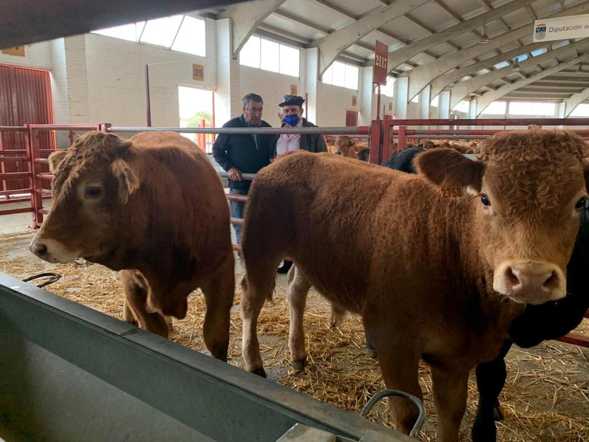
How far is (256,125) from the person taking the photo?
468 centimetres

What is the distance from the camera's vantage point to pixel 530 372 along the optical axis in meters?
2.87

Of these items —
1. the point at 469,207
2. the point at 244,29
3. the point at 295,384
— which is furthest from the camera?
the point at 244,29

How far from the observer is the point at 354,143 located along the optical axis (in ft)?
28.2

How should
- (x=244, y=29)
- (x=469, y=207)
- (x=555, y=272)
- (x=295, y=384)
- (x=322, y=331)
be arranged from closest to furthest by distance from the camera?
(x=555, y=272) < (x=469, y=207) < (x=295, y=384) < (x=322, y=331) < (x=244, y=29)

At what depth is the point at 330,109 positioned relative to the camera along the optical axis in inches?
765

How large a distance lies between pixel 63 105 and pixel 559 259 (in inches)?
465

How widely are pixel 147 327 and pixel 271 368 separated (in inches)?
38.7

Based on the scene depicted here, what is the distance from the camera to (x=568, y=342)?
2.92 m

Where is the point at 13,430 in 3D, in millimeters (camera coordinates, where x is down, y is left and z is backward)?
(821, 1104, -1673)

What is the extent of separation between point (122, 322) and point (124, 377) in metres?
0.16

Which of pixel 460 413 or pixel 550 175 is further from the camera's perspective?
pixel 460 413

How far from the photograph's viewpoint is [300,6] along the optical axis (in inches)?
573

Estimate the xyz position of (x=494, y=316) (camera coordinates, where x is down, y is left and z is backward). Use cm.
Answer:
(38, -80, -171)

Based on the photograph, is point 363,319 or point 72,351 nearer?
point 72,351

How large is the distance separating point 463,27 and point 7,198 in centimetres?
1856

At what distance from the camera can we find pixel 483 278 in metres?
1.70

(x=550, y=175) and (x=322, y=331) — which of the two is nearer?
(x=550, y=175)

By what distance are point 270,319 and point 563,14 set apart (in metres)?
22.0

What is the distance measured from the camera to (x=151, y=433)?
4.01 feet

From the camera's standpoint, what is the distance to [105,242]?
206 centimetres

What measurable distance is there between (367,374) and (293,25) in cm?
1548

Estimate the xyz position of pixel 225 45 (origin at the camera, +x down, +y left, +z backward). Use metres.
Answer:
(-5.66, 2.24, -13.75)
